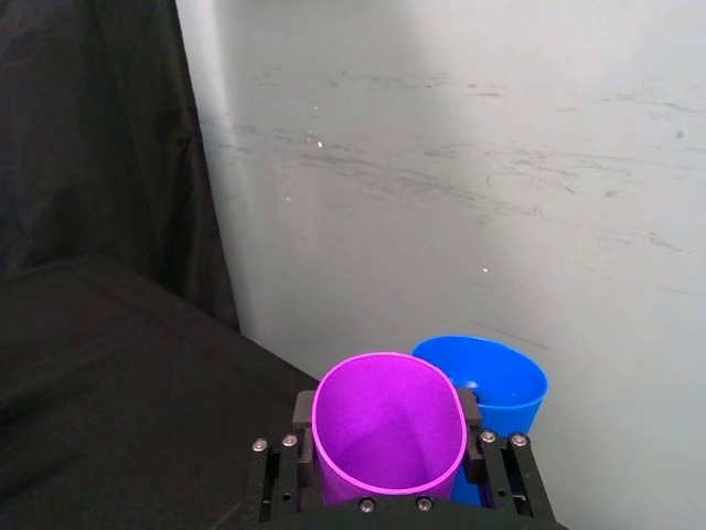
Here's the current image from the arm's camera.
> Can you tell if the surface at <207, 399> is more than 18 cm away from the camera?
Yes
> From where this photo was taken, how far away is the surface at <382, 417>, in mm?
About 170 mm
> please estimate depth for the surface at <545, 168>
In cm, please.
About 53 cm
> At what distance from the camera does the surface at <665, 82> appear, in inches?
About 17 in
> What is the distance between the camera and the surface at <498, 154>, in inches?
About 22 in
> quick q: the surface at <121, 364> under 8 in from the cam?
No
